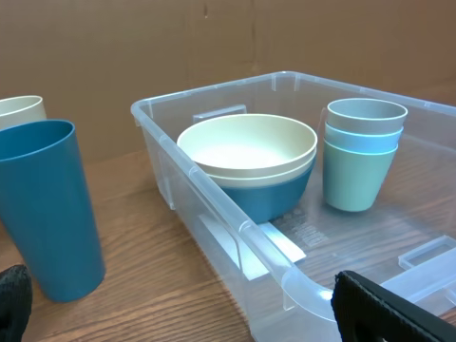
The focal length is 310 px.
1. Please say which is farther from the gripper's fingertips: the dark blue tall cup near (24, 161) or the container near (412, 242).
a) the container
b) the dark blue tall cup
a) the container
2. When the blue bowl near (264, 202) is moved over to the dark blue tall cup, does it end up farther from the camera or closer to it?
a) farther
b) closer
b) closer
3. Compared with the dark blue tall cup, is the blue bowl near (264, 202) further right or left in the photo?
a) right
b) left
a) right
